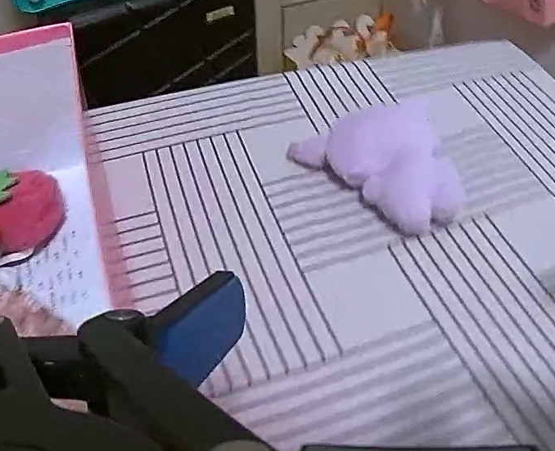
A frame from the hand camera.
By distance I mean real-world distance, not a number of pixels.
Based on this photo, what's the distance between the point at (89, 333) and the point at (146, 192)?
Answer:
I get 12.2 inches.
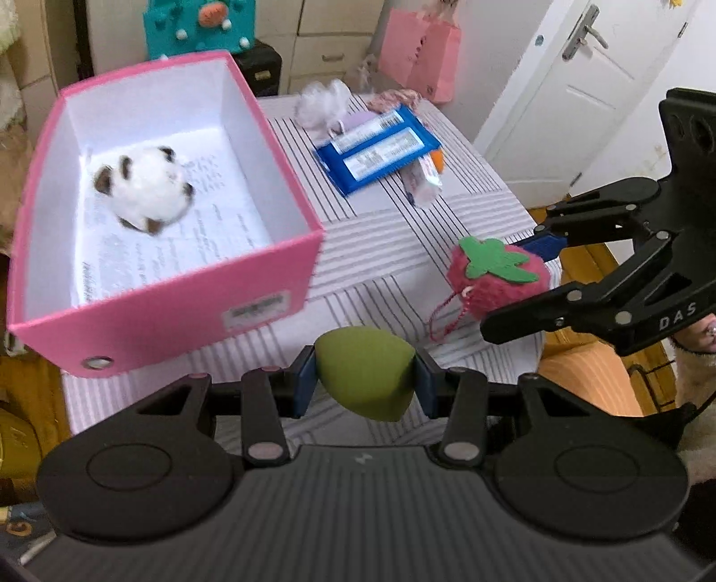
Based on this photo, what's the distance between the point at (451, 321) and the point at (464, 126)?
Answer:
I get 33.7 inches.
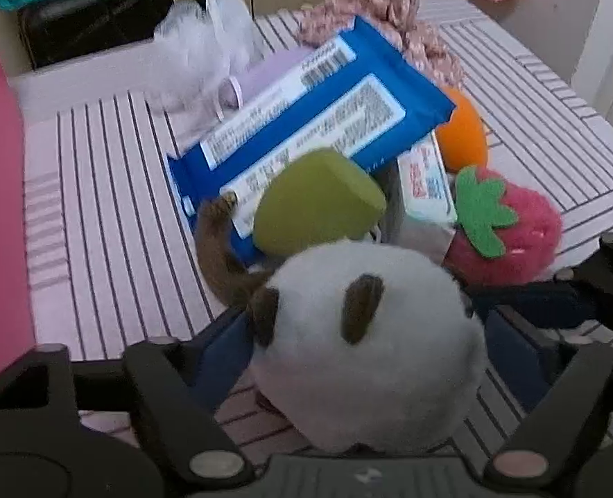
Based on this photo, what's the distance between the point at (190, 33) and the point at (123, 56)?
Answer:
I get 3.9 inches.
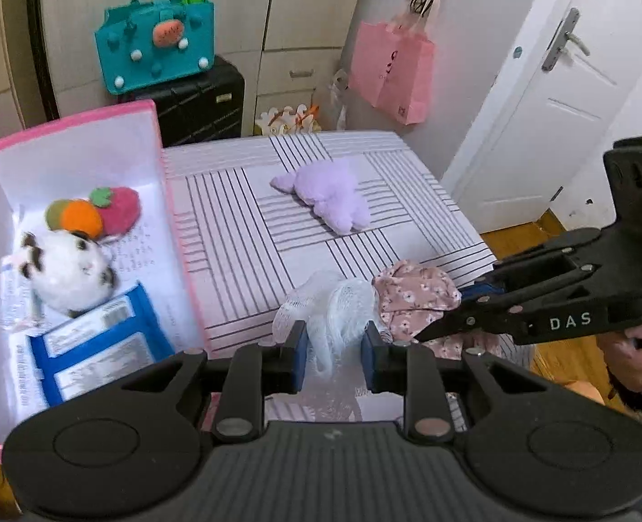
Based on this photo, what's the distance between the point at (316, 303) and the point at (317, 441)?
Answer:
I get 4.0 inches.
